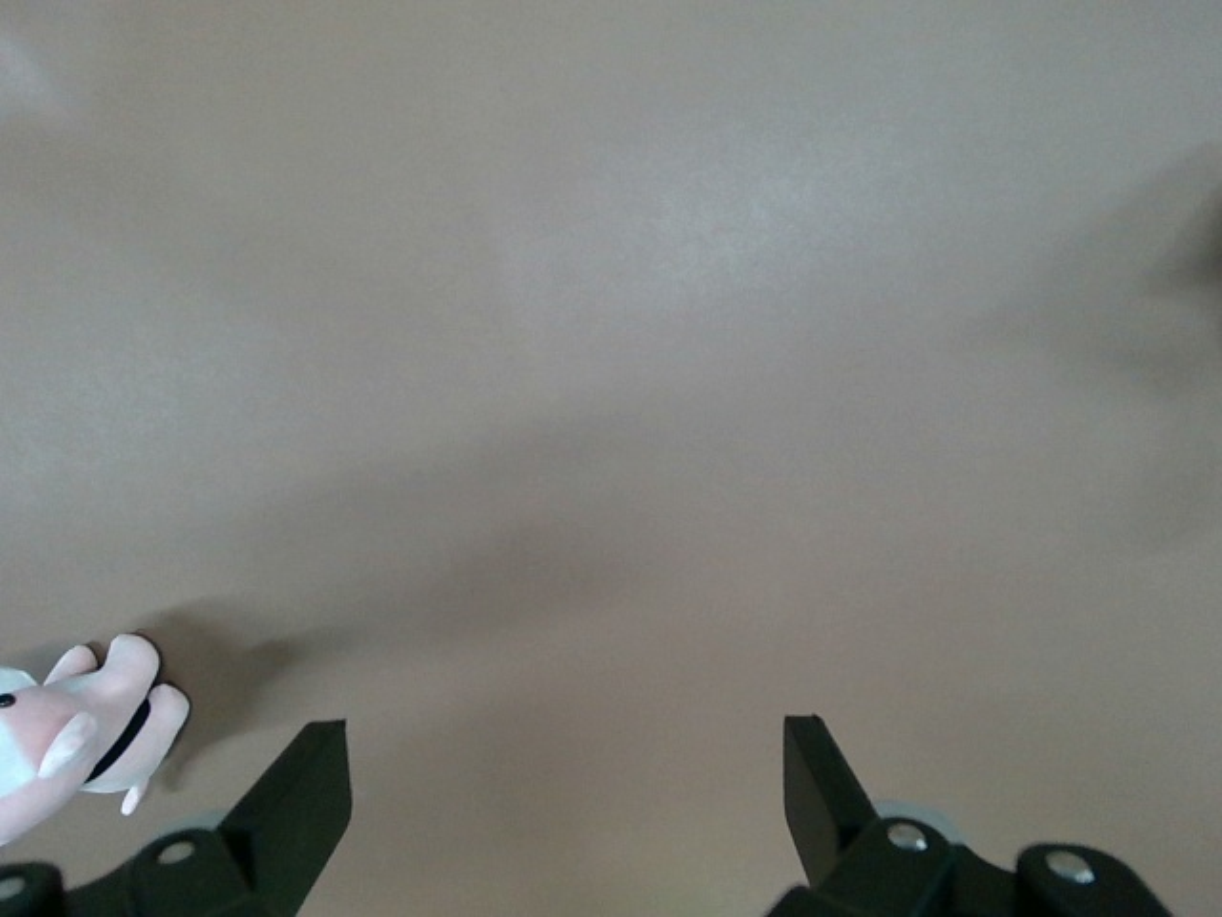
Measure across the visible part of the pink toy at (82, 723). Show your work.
Actual span ≈ 11.6 cm
Edge pixels: (66, 654), (99, 791)
Span in the image = sqrt((99 - 66)^2 + (791 - 654)^2) = 141 px
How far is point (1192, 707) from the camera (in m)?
0.613
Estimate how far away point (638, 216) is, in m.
0.549
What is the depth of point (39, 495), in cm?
59.3
